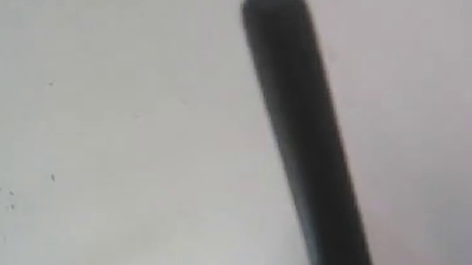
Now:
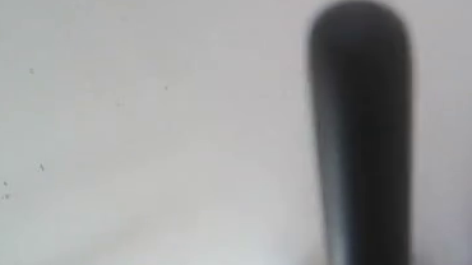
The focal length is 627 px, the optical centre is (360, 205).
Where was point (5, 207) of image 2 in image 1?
[9, 217]
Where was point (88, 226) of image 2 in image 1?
[97, 235]
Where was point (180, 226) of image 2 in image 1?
[195, 234]
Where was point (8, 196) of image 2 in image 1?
[13, 207]
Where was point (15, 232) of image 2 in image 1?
[17, 243]
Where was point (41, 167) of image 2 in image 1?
[53, 177]
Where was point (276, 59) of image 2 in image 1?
hidden
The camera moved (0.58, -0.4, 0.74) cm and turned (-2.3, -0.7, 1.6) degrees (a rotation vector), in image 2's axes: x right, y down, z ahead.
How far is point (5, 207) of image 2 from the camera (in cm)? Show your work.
Match in image 1: (9, 217)
Lens distortion: too large to triangulate
Depth by eye ≈ 43.0 cm
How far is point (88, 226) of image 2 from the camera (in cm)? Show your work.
Match in image 1: (97, 235)
Lens distortion: small
With the camera's turn undone = (97, 235) rotated by (2.3, 0.7, -1.6) degrees = (107, 217)
Disparity in x = 107 - 88 = 19 px
Pixels from centre = 107 - 360 = -253 px
Depth = (focal length × move right - pixels from centre × move ahead) / disparity = (627 × 0.58 - (-253) × 0.74) / 19 = (363.66 - (-187.22)) / 19 = 550.88 / 19 = 29.0 cm
